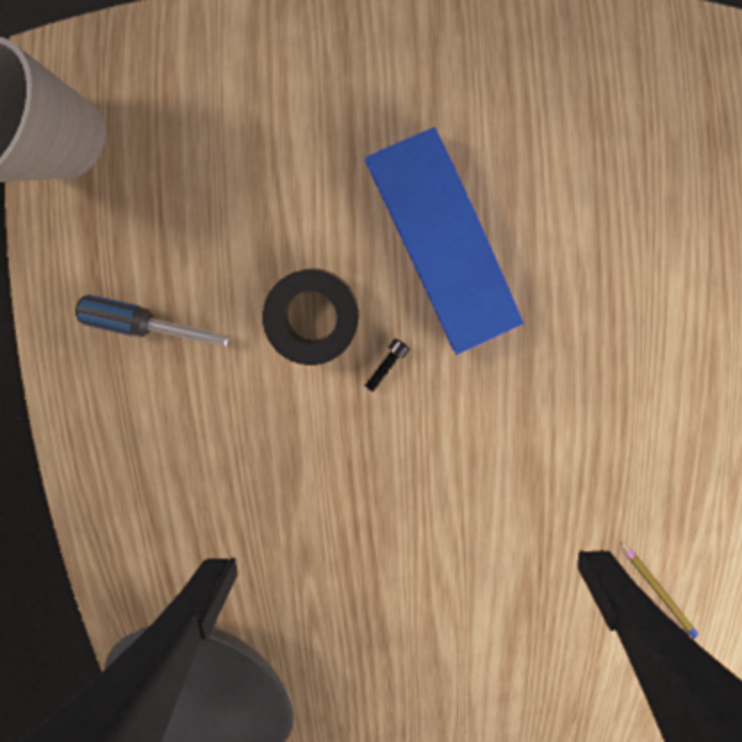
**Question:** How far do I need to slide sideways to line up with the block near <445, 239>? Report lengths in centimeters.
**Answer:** 2.4 cm right

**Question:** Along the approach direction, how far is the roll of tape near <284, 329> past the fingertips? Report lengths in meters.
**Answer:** About 0.225 m

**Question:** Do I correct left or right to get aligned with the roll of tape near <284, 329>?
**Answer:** Left

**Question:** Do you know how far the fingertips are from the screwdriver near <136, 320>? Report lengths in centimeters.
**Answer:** About 27.9 cm

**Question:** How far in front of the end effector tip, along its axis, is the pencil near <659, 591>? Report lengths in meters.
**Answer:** About 0.248 m

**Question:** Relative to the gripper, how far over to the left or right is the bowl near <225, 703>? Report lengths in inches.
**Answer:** 5.9 in left

